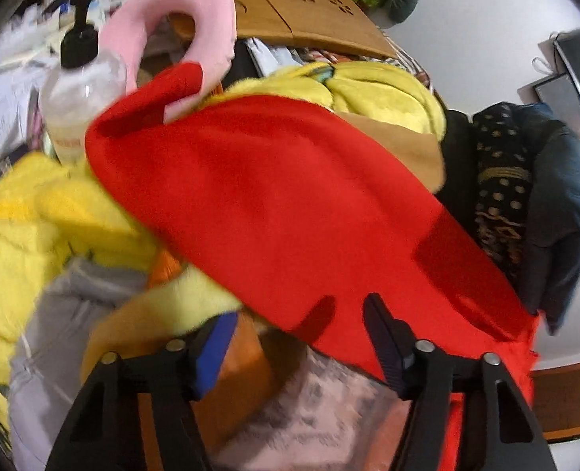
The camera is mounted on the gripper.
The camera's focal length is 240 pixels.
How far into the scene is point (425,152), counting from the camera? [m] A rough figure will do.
About 0.18 metres.
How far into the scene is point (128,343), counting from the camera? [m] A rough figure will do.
About 0.07 metres.
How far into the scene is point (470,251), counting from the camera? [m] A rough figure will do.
About 0.17 metres.
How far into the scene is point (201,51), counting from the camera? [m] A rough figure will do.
About 0.16 metres.
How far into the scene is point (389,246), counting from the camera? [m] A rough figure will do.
About 0.15 metres.
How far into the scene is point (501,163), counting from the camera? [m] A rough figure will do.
About 0.15 metres.
